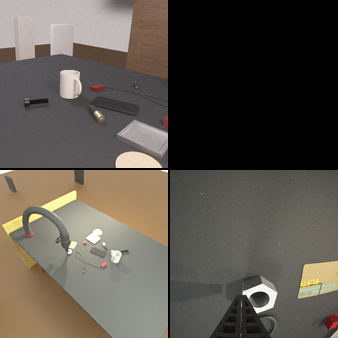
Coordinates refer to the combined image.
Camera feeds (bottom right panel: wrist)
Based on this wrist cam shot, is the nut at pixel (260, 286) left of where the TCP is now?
Nope

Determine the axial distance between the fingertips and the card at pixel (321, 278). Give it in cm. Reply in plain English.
Along the gripper's pointing direction, the card at pixel (321, 278) lies ahead of the fingertips by 2.7 cm.

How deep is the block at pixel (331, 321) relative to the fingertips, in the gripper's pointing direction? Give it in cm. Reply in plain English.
To be level with the block at pixel (331, 321), the gripper must still advance 1.3 cm.

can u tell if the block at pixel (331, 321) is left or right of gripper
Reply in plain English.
Measured against the claw, the block at pixel (331, 321) lies right.

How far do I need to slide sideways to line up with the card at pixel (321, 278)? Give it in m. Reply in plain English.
Compared with the fingertips, the card at pixel (321, 278) sits off to the side by 0.114 m to the right.

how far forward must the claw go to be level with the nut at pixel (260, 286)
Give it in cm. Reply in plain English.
The nut at pixel (260, 286) lies ahead of the gripper tips, along the gripper axis, by 0.8 cm.

